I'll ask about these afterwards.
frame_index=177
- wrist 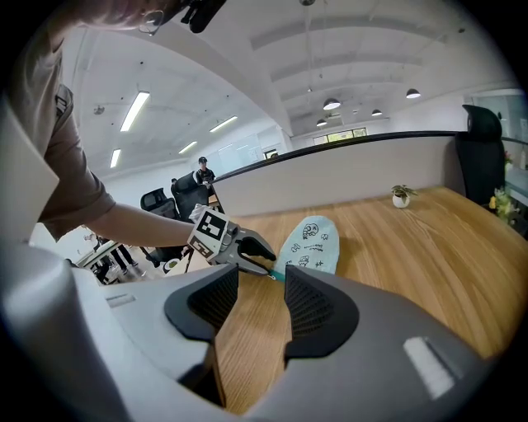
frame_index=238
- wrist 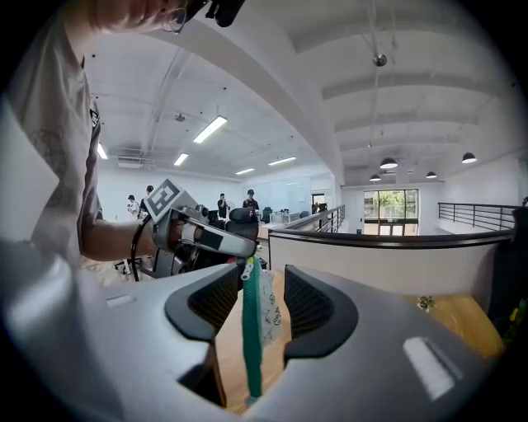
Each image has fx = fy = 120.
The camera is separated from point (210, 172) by 6.181 metres.
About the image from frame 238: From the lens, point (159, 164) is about 4.481 metres away.
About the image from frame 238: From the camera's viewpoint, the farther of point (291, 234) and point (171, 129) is point (171, 129).
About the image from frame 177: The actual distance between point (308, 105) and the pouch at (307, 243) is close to 7.017 metres.
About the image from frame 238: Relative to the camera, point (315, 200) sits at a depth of 5.437 metres.
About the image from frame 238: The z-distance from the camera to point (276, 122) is 3.440 metres.
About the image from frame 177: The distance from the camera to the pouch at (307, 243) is 0.283 metres.
